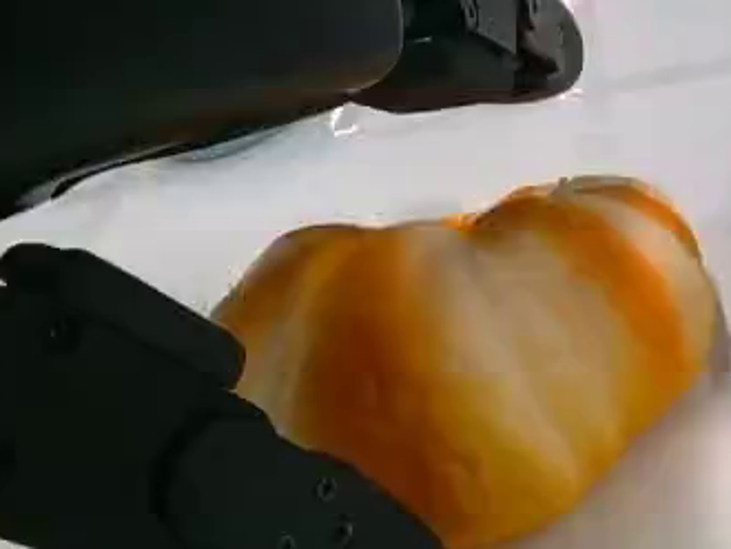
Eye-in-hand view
Q1. Depth estimate for the bread at pixel (477, 350), please. Roughly is fine.
A1. 0.14 m

Q2. The surface at (258, 215) and the bread at pixel (477, 350): distance? Roughly is fine.
A2. 0.16 m

Q3. Depth to the surface at (40, 158), please. Roughly is fine.
A3. 0.06 m

Q4. From this vantage point, how far off is the surface at (503, 109)? Roughly is fine.
A4. 0.29 m

